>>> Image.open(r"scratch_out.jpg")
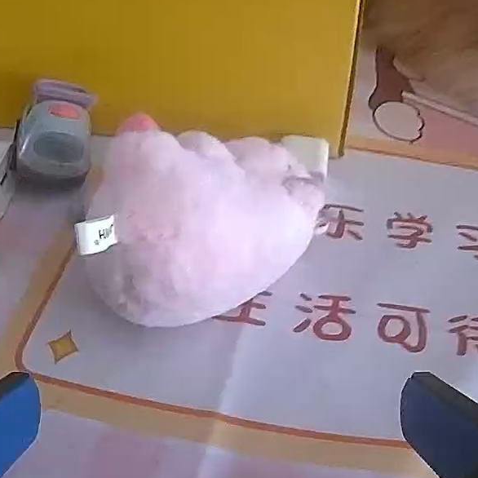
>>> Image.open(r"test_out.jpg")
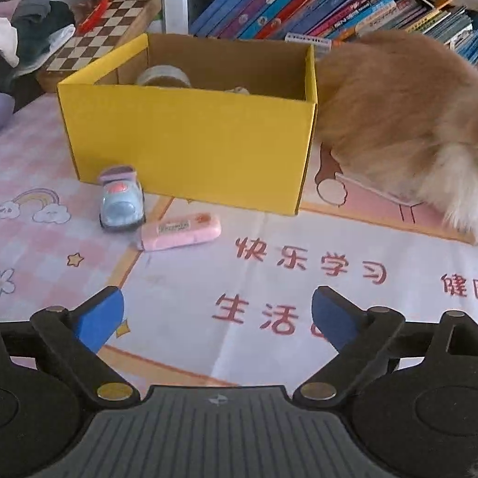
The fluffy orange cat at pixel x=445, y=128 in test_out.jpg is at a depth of 12 inches.
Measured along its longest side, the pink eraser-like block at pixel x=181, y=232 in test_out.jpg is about 3 inches.
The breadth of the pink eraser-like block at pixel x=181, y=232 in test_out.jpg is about 1 inch.
